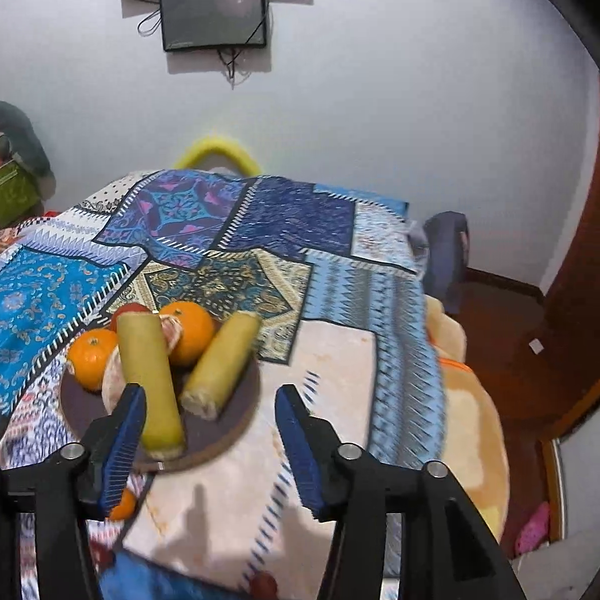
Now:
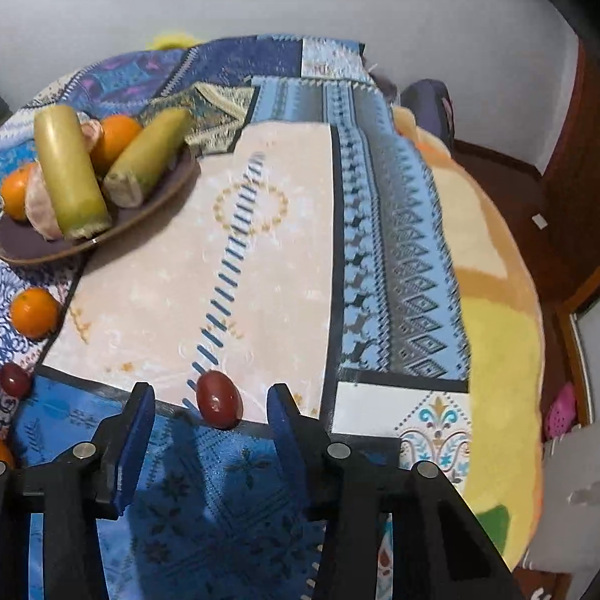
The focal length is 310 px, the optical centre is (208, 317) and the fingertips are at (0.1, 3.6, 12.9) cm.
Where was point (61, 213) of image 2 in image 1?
[143, 435]
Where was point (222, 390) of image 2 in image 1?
[270, 588]
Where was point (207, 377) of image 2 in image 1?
[258, 578]
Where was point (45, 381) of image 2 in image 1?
[127, 560]
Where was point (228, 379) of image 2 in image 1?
[274, 581]
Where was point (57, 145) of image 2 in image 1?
[145, 361]
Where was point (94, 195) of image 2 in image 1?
[173, 418]
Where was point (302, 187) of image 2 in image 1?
[345, 420]
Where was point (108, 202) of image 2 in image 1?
[183, 416]
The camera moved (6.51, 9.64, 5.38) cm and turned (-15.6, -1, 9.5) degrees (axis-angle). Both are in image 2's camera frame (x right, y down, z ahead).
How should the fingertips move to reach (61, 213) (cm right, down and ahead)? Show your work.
Match in image 1: (143, 435)
Lens distortion: too large to triangulate
Depth by eye ~ 17.7 cm
Right of the camera ~ -9.6 cm
Down from the camera ~ -6.8 cm
Offset = (right, down, depth) - fingertips = (-9.6, -6.8, 17.7) - (0.1, 3.6, 12.9) = (-9.7, -10.4, 4.8) cm
Between the fingers? no
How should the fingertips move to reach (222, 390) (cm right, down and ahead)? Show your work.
Match in image 1: (270, 588)
Lens distortion: too large to triangulate
Depth by eye ~ 13.8 cm
Right of the camera = (x - centre x) * depth / focal length = (222 - 208) * 13.8 / 310 = 0.6 cm
Down from the camera = (y - centre y) * depth / focal length = (390 - 317) * 13.8 / 310 = 3.2 cm
Offset = (right, down, depth) - fingertips = (0.6, 3.2, 13.8) - (0.1, 3.6, 12.9) = (0.5, -0.4, 0.9) cm
Between the fingers? maybe
